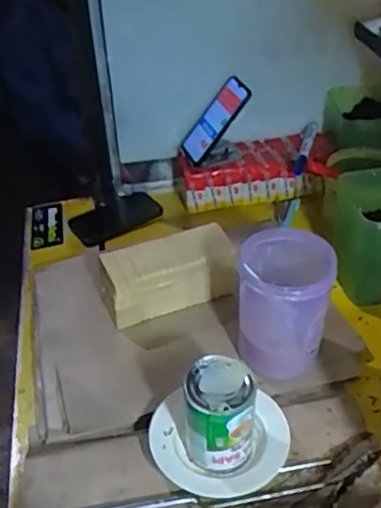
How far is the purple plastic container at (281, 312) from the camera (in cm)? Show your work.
Endpoints: (287, 227), (287, 379)
Physical size ≈ 18.4 cm
Apparent size = 379 - 227 = 152 px
Focal length ≈ 600 px
Depth = focal length × physical size / apparent size = 600 × 18.4 / 152 = 72.6 cm
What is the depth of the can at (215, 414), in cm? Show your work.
Endpoints: (218, 354), (218, 473)
Physical size ≈ 12.4 cm
Apparent size = 473 - 354 = 119 px
Depth = focal length × physical size / apparent size = 600 × 12.4 / 119 = 62.5 cm
